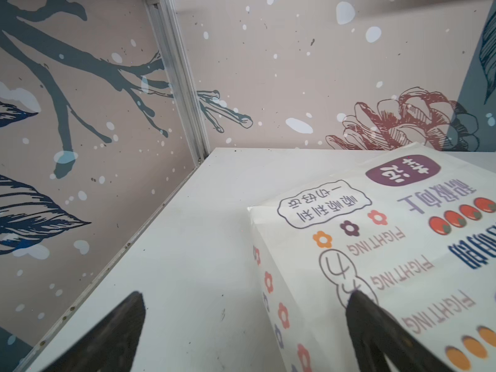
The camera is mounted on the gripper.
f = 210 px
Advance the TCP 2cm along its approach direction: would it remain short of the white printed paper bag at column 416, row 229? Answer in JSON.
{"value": true}
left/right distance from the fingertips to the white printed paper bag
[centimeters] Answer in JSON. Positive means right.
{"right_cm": 12.4}
